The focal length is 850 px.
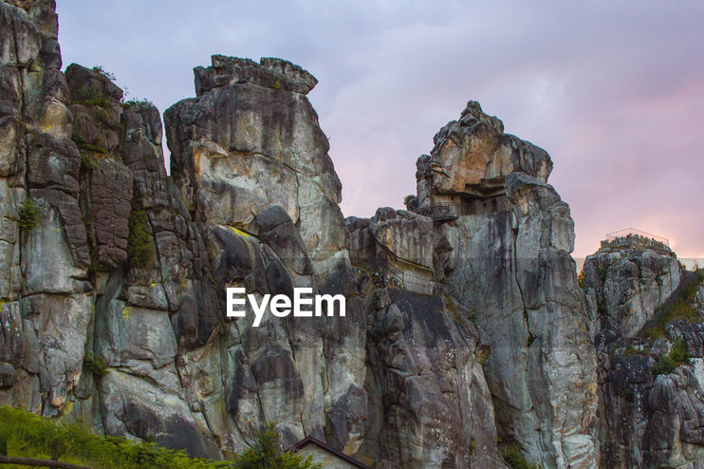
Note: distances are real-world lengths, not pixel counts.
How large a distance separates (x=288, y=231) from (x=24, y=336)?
15.5 meters

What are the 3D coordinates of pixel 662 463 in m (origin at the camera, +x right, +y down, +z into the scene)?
(19.69, 14.48, 52.33)

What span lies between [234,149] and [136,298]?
39.7ft

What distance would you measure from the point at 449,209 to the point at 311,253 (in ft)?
49.2

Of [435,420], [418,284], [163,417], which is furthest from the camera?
[418,284]

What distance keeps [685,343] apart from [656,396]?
525 centimetres

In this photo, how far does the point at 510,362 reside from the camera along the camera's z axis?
53.4 m

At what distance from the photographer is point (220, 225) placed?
43.8 metres

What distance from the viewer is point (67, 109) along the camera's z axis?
121 ft

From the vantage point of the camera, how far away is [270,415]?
38.7m

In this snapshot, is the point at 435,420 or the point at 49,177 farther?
the point at 435,420

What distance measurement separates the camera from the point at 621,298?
2360 inches

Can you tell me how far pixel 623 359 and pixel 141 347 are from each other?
34.2 meters

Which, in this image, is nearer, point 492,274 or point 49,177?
point 49,177

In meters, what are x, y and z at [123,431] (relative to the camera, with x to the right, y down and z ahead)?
(-9.14, 7.90, 33.92)

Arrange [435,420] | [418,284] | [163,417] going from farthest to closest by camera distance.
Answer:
1. [418,284]
2. [435,420]
3. [163,417]

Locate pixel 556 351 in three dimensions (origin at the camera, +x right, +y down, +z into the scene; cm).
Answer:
(1279, 731, 5238)

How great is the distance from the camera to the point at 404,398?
44.4 metres

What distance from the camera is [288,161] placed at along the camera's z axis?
47.3m

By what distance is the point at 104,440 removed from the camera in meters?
25.0

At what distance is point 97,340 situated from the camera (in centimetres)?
3657

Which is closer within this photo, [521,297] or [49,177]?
[49,177]

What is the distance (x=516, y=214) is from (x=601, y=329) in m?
11.6
